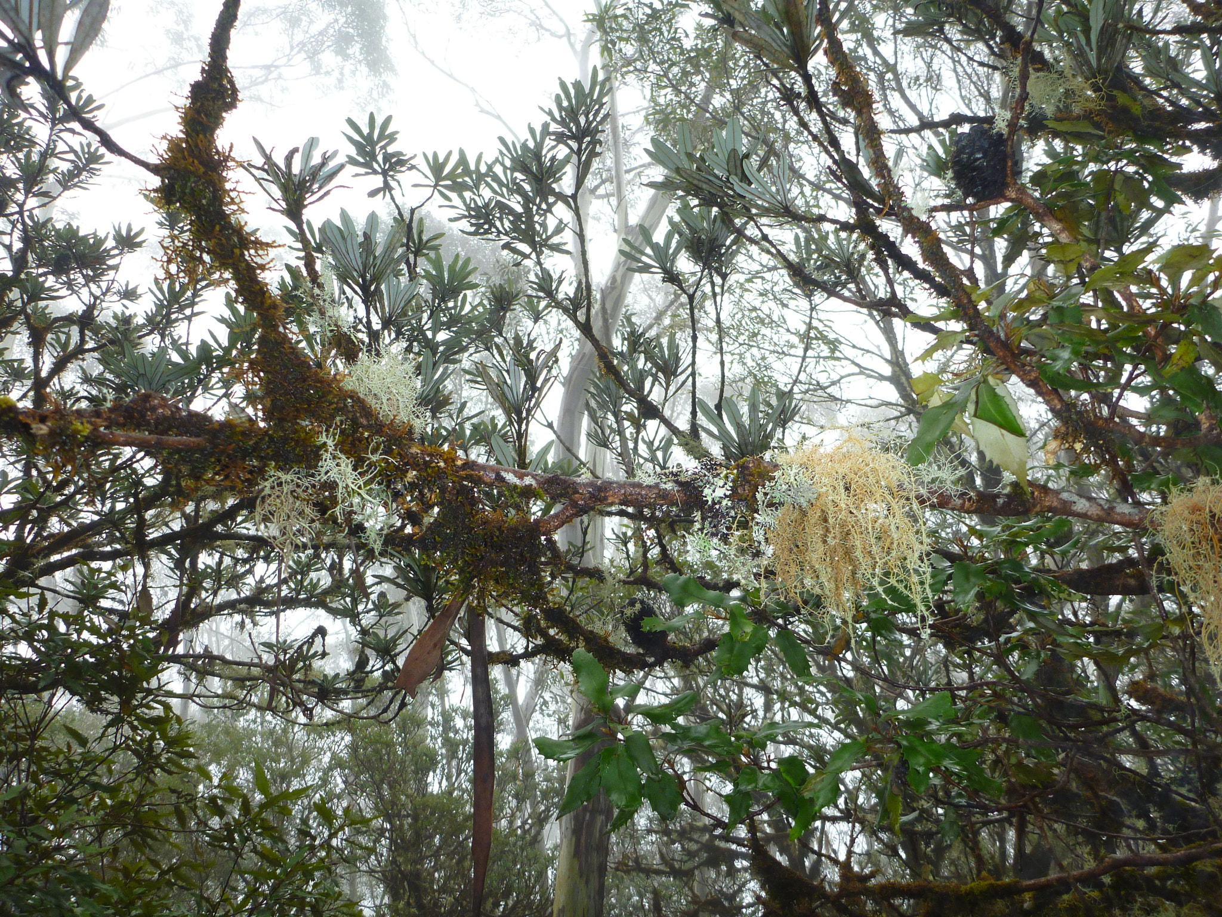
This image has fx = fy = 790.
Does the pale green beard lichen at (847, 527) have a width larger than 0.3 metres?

nope

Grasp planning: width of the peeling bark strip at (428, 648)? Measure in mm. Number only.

35

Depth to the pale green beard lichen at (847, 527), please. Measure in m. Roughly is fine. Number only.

0.88

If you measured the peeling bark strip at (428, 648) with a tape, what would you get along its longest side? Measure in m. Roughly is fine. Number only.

0.14

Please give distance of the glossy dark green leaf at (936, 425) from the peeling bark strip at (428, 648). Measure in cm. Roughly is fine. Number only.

63

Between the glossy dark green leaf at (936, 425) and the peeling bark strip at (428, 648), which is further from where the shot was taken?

peeling bark strip

